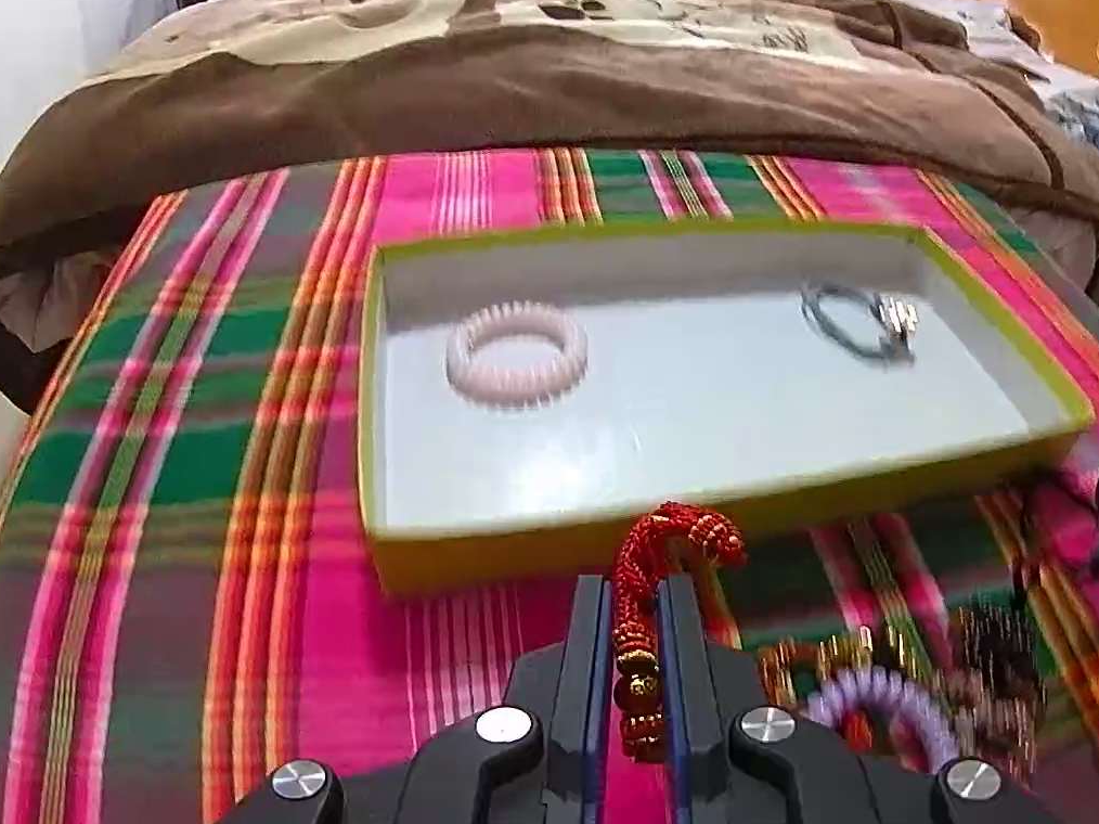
[INFO] the pink coil @ (x=493, y=384) aperture needed (inches): 2.2
[INFO] farthest of the plaid cloth and the brown blanket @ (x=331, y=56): brown blanket
[INFO] the yellow-sided box depth (from camera) (inches): 10.3
